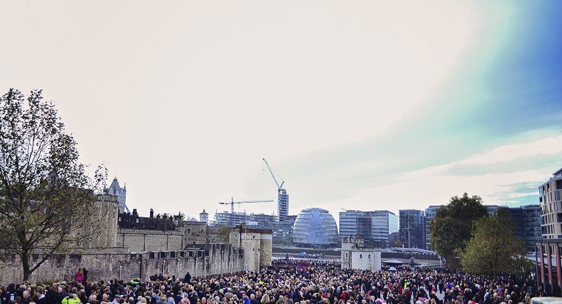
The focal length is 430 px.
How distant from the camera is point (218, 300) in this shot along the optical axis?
1728 centimetres

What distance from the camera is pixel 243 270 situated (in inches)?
2511

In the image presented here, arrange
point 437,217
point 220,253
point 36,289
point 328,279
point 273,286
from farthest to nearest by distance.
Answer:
point 437,217
point 220,253
point 328,279
point 273,286
point 36,289

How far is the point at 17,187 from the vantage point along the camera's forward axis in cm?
2161

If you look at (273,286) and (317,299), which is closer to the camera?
(317,299)

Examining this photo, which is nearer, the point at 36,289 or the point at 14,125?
the point at 36,289

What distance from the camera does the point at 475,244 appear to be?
160 feet

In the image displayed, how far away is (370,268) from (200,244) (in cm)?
2963

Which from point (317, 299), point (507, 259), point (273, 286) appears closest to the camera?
point (317, 299)

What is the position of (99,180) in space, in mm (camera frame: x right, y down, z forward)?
(-10535, 1677, 25031)

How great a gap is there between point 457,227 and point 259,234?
3078 cm

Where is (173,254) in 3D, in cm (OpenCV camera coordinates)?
(-1070, 1026, 4297)

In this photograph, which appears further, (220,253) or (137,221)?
(137,221)

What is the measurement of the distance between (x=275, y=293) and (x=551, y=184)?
66951 mm

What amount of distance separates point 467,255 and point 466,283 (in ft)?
53.6

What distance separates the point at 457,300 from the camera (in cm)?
1927

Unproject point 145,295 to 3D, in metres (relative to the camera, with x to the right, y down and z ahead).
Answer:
(-5.41, 5.77, 17.28)

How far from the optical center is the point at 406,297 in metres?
23.5

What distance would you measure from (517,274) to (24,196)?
164 feet

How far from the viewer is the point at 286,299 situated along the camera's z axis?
15.3 metres

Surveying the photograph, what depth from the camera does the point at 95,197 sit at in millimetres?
25688

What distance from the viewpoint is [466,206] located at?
66875mm

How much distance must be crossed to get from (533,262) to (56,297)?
61.2 metres
